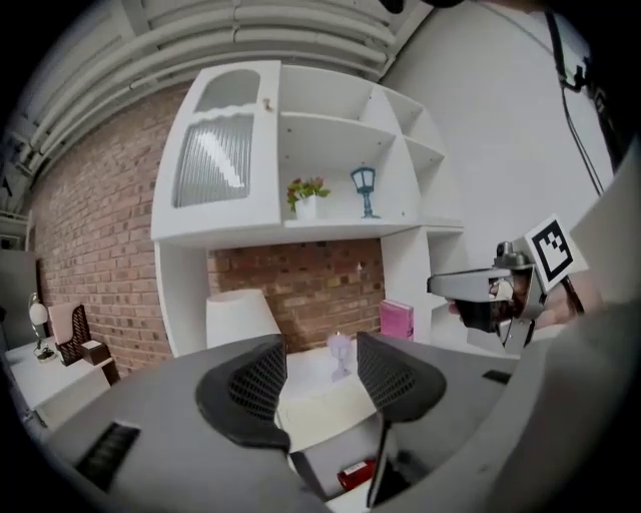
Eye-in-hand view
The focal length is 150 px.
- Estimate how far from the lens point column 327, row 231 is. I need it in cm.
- 41.1 centimeters
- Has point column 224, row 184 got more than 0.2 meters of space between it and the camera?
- yep
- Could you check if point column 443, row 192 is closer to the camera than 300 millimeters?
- nope
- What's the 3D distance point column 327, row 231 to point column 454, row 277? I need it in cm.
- 31.4 centimeters
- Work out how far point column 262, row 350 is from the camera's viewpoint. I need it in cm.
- 8.2 centimeters
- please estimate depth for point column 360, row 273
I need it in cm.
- 69.7 centimeters
